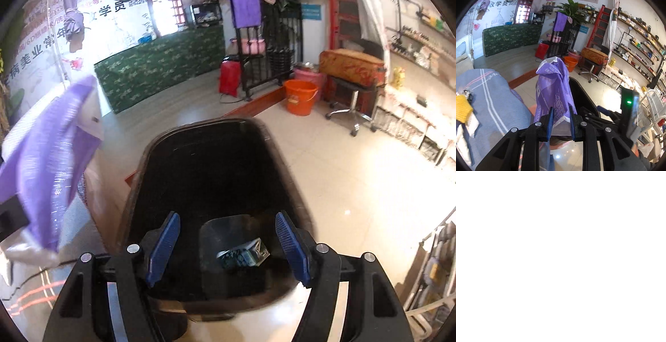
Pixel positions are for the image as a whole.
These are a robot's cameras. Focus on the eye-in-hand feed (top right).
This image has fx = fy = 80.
In camera coordinates, the purple tissue pack near [553, 92] has a depth of 12.8 centimeters.
In this image, the depth of the spot at [629, 80] is roughly 135.5 centimeters.
In the depth comparison of the spot at [589, 114] and the spot at [576, 128], the closer one is the spot at [576, 128].
The range from the camera to the spot at [614, 88] is 159.6 centimeters.
Looking through the camera, the spot at [587, 105] is about 32.6 centimeters away.
The actual distance between the spot at [589, 114] and the purple tissue pack near [553, 92] is close to 11.0 centimeters.
The camera is separated from the spot at [626, 108] by 9.8 centimeters.
